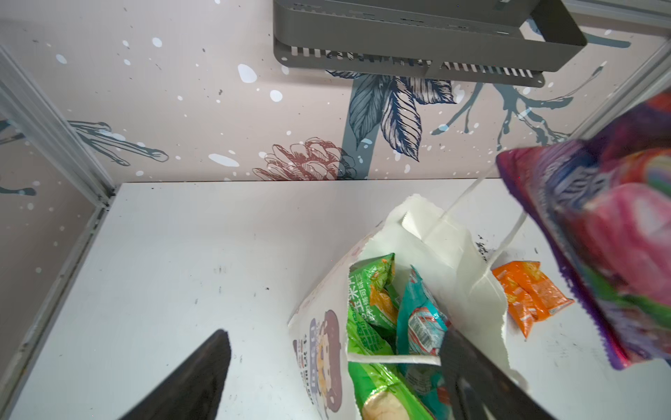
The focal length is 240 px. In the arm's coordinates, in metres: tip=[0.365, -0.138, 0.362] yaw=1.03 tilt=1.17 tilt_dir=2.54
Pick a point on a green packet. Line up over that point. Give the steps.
Green packet: pixel (383, 396)
Where the gripper would land: (297, 397)
Offset right in the image ≈ 0.068 m
Offset up in the image ≈ -0.008 m
Image right, in the arm's axes = (cos(yaw), sin(yaw)) = (cos(1.03), sin(1.03)) = (0.515, 0.857)
Image up, in the arm's axes = (-sin(yaw), cos(yaw)) = (-0.857, 0.515)
Move = offset right × image right + offset up × image up = 0.068 × (0.515, 0.857) + (-0.008) × (-0.857, 0.515) = (0.042, 0.054) m
New position = tip + move = (0.365, -0.138) + (0.042, 0.054) = (0.407, -0.084) m
Length of the move = √(0.042² + 0.054²) = 0.068 m
Lined up already (within 0.02 m)? 0.068 ≥ 0.02, so no
